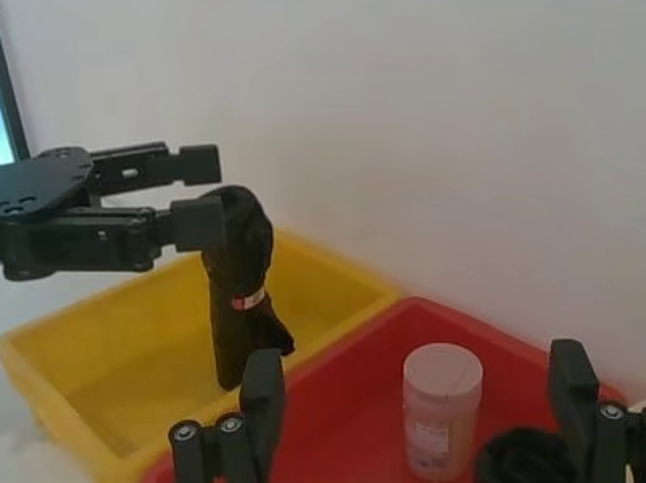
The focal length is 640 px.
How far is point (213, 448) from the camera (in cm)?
14.5
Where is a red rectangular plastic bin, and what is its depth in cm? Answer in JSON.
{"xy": [343, 445], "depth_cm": 43.7}
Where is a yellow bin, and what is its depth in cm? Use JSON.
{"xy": [115, 367], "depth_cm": 50.4}
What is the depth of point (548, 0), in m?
0.364
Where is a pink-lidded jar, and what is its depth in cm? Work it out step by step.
Position in the image: (443, 372)
Endpoints: (443, 343), (443, 482)
Size in pixels = 482 - 343 = 139 px
Physical size ≈ 8.9 cm
Depth = focal length · physical size / size in pixels = 640 · 8.9 / 139 = 41.0 cm
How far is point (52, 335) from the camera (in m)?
0.458
